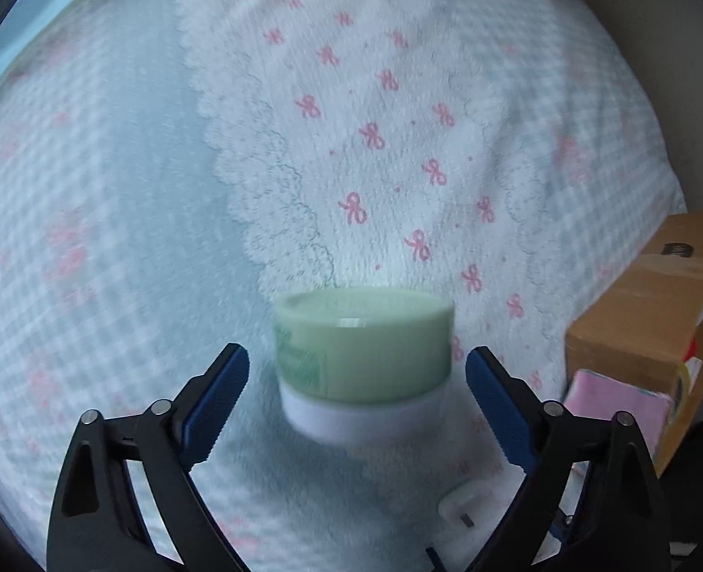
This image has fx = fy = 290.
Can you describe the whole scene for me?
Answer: A round container, pale green above and white below, sits between two dark gripper fingers with blue pads. Beneath it is a pale blue and white fabric with checks, lace-like trim and small pink bows. At the right are a brown cardboard box and a pink item, with a few partly hidden objects near the bottom.
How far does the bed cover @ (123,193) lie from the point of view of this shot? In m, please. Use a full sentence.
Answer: The bed cover @ (123,193) has a depth from the camera of 0.101 metres.
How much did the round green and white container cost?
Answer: The photo doesn't show a price, so I can't tell what it cost.
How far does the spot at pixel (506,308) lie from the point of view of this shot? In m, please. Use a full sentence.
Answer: Looking through the camera, the spot at pixel (506,308) is about 0.134 metres away.
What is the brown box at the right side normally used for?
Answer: A cardboard box like that is normally used for storing or shipping things.
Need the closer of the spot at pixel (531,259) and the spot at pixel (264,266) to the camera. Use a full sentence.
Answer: In the comparison between the spot at pixel (531,259) and the spot at pixel (264,266), the closer to the camera is the spot at pixel (264,266).
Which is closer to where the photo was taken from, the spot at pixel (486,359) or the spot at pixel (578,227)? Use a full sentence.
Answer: Measured from the camera, the closer of the spot at pixel (486,359) and the spot at pixel (578,227) is the spot at pixel (486,359).
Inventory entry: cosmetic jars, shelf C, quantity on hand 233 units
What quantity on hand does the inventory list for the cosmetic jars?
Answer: 233 units
